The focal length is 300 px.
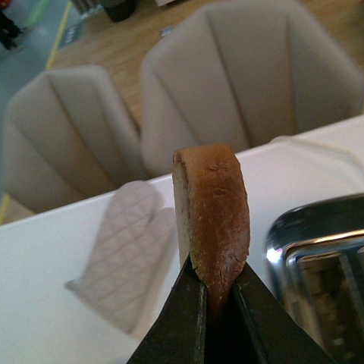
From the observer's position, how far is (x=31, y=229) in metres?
0.73

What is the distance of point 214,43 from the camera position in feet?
2.15

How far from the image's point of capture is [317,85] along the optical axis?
63.3 cm

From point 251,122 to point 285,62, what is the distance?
0.526 ft

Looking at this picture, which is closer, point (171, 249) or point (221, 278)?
point (221, 278)

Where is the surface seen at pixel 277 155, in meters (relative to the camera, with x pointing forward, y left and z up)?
(0.578, -0.185, 0.050)

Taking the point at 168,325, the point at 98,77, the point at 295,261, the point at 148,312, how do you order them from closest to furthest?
the point at 168,325 < the point at 295,261 < the point at 148,312 < the point at 98,77

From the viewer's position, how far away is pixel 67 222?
0.70 m

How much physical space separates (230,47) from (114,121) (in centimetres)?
31.7

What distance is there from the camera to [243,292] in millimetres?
74

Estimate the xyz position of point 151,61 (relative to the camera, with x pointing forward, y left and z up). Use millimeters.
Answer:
(662, 67, 264)

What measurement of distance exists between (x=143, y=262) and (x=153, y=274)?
0.03 metres

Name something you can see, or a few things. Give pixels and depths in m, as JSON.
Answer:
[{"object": "bread", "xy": [211, 208], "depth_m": 0.084}]

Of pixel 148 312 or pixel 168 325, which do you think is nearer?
pixel 168 325

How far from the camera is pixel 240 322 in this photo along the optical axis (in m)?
0.07

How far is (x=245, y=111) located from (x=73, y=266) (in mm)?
527

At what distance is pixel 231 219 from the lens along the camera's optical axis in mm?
84

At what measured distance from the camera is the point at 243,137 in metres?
0.78
